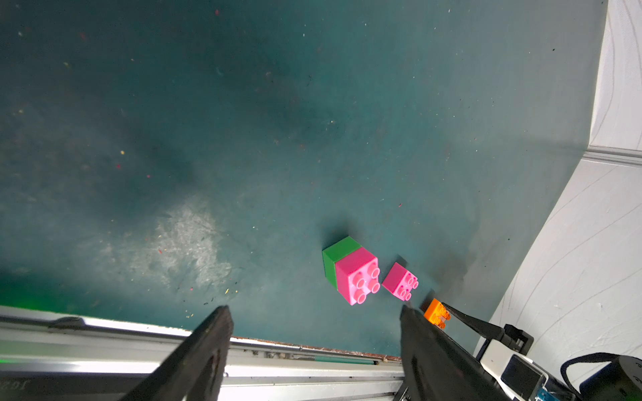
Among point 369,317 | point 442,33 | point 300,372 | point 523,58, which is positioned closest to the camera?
point 442,33

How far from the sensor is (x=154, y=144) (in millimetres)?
119

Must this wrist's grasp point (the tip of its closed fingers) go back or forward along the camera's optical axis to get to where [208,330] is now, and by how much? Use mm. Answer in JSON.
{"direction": "back", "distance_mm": 18}

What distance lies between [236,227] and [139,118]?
79 millimetres

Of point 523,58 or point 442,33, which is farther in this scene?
point 523,58

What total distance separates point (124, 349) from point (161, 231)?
0.084m

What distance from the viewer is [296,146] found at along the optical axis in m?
0.163

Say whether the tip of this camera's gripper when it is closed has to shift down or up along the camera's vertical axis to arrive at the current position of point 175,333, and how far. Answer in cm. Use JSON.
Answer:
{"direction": "down", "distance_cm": 4.4}

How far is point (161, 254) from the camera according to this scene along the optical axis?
13.6 cm

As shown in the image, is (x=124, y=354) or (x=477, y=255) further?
(x=477, y=255)

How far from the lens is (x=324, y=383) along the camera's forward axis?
10.58 inches

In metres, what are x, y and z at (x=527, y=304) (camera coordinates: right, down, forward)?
(0.590, 0.291, 0.629)

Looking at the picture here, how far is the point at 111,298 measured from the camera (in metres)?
0.129

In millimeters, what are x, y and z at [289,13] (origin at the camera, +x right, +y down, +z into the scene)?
(-18, -103, 136)

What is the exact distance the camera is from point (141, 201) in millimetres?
123

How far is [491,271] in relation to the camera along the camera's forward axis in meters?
0.500

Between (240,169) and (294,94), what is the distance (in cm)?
6.0

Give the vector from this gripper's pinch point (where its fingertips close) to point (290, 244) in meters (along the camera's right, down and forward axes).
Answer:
(-0.023, -0.012, 0.089)

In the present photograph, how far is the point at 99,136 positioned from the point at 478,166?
0.402 metres

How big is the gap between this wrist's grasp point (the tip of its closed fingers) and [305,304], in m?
0.129

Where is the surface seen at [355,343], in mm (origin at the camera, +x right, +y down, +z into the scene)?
(48, 177, 283)

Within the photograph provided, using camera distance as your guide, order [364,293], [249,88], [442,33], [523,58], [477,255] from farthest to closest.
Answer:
[477,255] → [523,58] → [442,33] → [364,293] → [249,88]

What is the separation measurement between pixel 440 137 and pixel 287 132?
0.623 feet

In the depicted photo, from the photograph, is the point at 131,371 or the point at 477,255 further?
the point at 477,255

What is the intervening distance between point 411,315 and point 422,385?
0.071 ft

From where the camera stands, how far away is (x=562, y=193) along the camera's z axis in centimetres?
65.7

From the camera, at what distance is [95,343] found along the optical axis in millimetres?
138
